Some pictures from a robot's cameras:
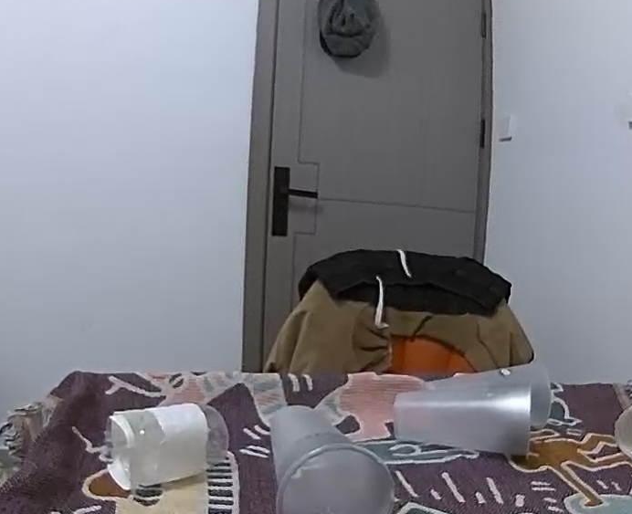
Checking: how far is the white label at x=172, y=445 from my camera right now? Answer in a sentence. The camera is separated from the white label at x=172, y=445 by 0.46m.
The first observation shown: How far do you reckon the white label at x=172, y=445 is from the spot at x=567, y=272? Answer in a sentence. The distance separating the white label at x=172, y=445 and the spot at x=567, y=272 is roughly 1.42m.
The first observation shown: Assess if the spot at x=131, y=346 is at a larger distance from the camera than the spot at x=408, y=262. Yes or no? Yes.
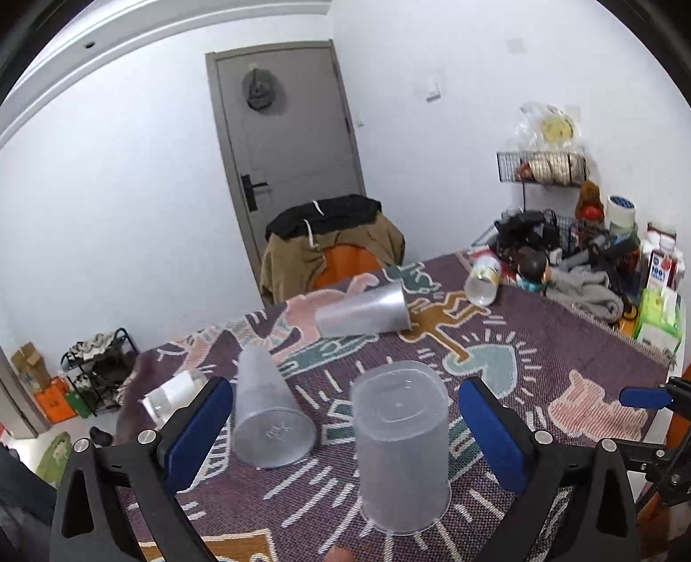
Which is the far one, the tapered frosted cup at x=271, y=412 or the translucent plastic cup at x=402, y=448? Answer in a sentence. In this photo, of the tapered frosted cup at x=271, y=412 and the translucent plastic cup at x=402, y=448, the more distant one is the tapered frosted cup.
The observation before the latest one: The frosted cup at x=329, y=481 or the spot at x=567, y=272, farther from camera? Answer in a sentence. Between the frosted cup at x=329, y=481 and the spot at x=567, y=272, the object deeper in the scene is the spot at x=567, y=272.
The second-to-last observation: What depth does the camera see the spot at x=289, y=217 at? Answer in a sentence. The spot at x=289, y=217 has a depth from the camera of 1.96m.
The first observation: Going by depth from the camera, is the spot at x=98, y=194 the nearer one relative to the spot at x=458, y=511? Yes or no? No.
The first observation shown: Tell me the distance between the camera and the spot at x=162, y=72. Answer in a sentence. The spot at x=162, y=72 sits 1.82m from the camera.
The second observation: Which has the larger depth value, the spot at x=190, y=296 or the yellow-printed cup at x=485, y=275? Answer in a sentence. Checking the spot at x=190, y=296 against the yellow-printed cup at x=485, y=275, the farther from the camera turns out to be the spot at x=190, y=296.
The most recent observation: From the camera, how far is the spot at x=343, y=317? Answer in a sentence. From where the picture was taken, the spot at x=343, y=317 is about 0.45m away.
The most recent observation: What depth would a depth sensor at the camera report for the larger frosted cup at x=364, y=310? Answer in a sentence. Along the camera's viewing axis, the larger frosted cup at x=364, y=310 is 0.43m out.
